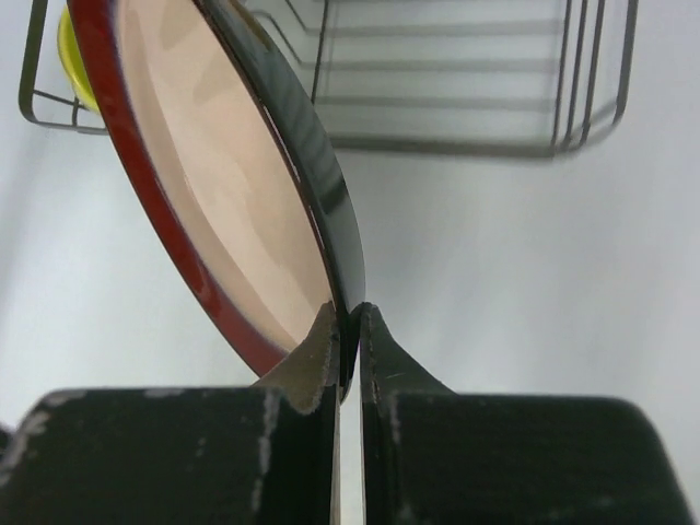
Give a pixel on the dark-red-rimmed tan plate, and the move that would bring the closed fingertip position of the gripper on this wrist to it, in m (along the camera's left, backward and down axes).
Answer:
(219, 187), offset (0.065, -0.053, -0.051)

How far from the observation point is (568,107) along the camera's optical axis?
33.5 cm

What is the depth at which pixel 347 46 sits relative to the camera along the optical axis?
378 mm

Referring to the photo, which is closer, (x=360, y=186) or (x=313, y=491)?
(x=313, y=491)

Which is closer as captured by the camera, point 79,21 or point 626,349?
point 79,21

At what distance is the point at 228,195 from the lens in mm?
200

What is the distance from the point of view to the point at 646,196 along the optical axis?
318 millimetres

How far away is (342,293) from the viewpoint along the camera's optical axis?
11.7cm

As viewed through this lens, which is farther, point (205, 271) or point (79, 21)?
point (205, 271)

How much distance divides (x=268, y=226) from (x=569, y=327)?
24.9cm

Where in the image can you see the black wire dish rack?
(458,76)

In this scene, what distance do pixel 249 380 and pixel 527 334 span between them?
240mm

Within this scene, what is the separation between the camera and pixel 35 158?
1.516 ft

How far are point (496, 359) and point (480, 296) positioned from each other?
0.163 feet

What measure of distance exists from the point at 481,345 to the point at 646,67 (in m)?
0.247

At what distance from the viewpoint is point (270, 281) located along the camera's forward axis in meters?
0.204

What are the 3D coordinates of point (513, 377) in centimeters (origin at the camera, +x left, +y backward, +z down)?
(-12.0, -32.7, 9.0)

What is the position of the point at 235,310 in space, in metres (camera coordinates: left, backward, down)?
(0.067, -0.234, 0.027)

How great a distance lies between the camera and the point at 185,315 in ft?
1.309
